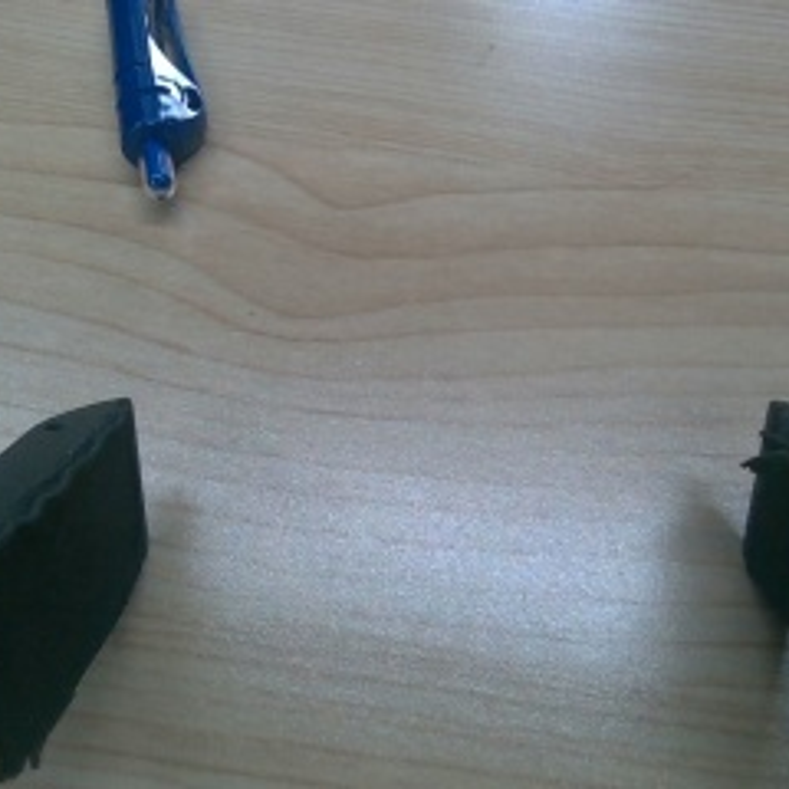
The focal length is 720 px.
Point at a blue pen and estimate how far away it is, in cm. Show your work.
Position in the image: (156, 77)
Edges: (116, 102), (198, 95)
Apparent span = √((198 - 116)² + (102 - 95)²) = 82 px
Physical span ≈ 1.5 cm
Depth = focal length × physical span / apparent span = 720 × 1.5 / 82 = 13.2 cm
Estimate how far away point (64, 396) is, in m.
0.113
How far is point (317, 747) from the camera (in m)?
0.091
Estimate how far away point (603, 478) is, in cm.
10.7
